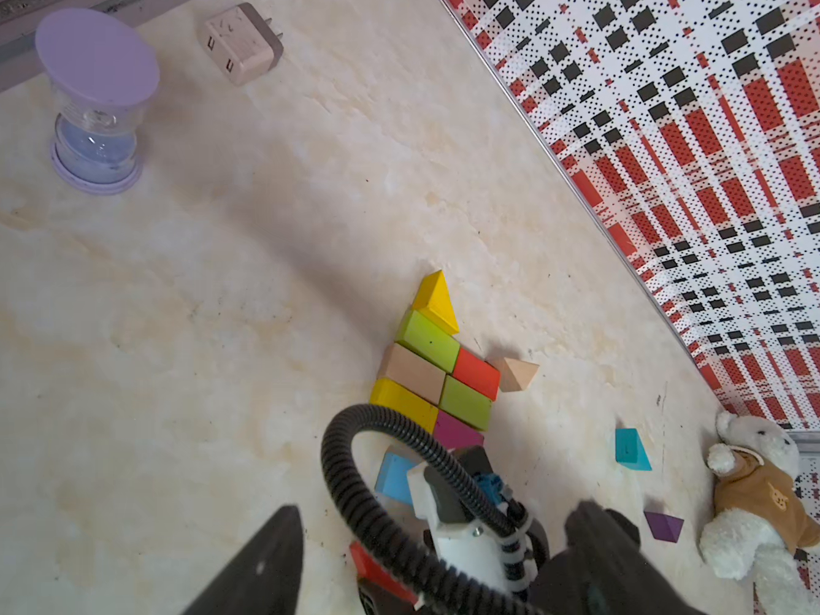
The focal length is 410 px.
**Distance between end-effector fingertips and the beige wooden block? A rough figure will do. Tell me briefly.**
Approximately 26 centimeters.

